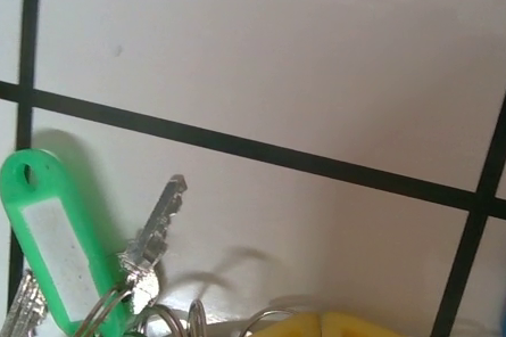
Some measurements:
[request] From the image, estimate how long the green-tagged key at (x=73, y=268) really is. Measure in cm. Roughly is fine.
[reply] around 4 centimeters
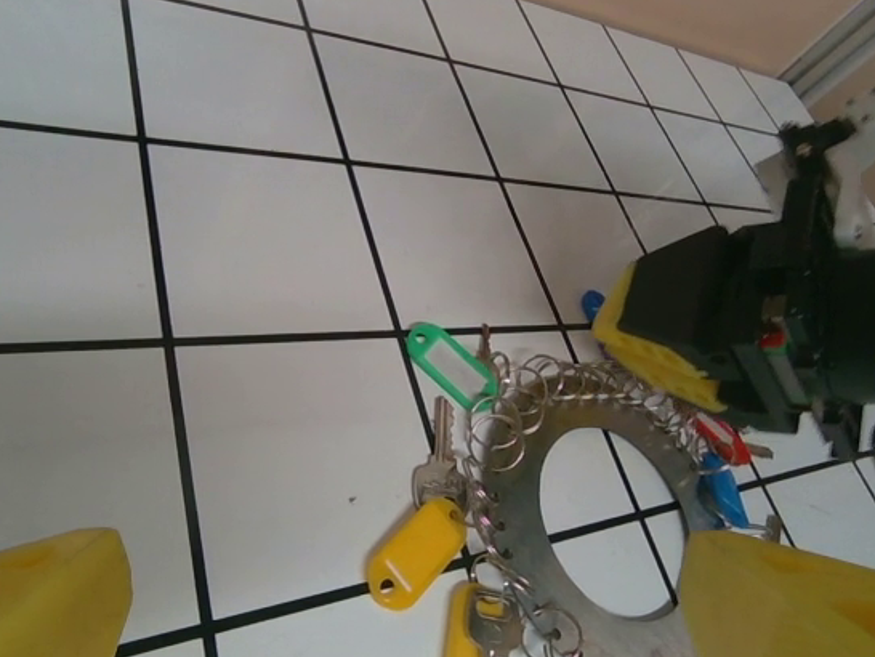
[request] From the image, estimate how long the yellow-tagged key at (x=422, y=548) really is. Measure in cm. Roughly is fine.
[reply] around 5 centimeters
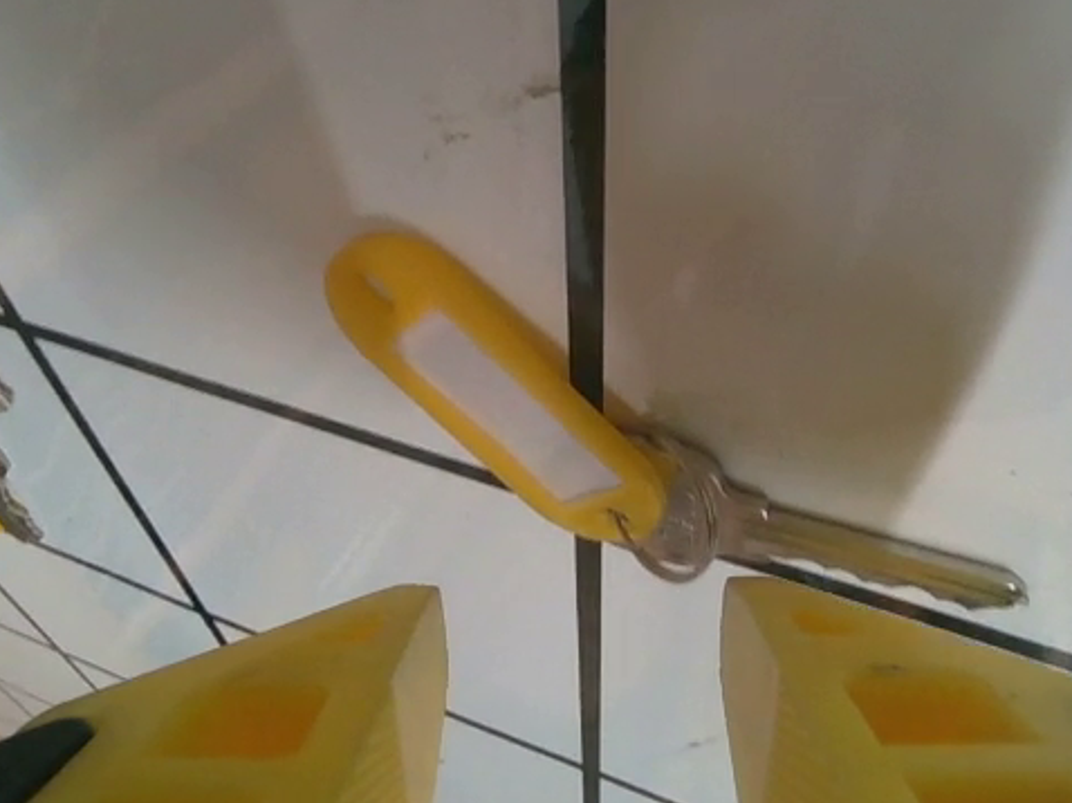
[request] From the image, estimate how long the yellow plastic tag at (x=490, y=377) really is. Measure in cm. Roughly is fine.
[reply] around 5 centimeters
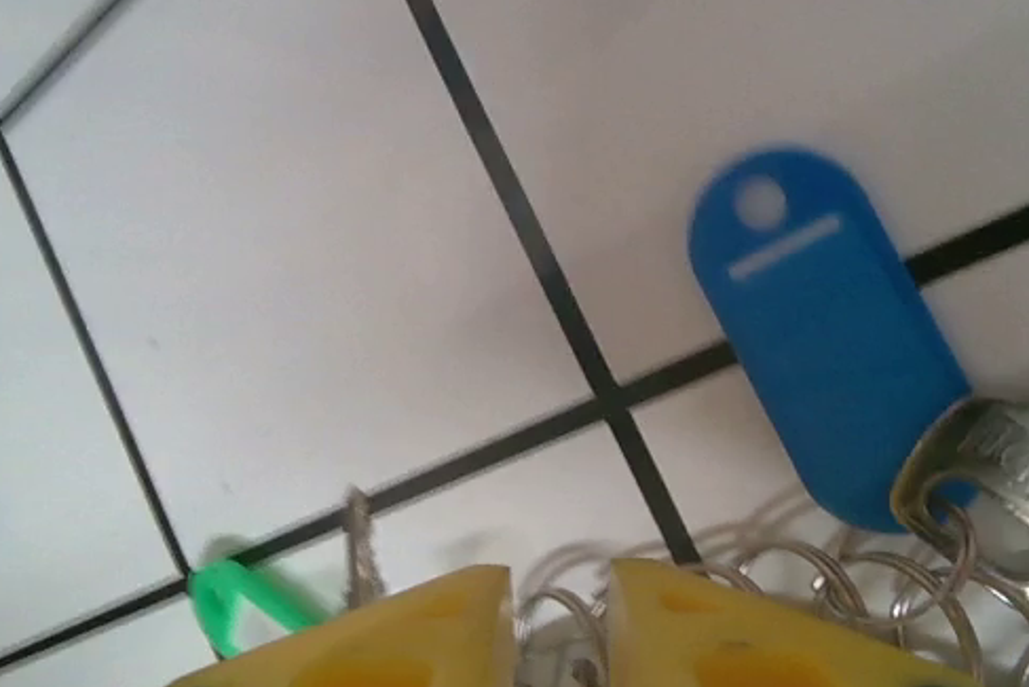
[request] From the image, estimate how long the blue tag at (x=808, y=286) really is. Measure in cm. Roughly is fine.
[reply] around 4 centimeters
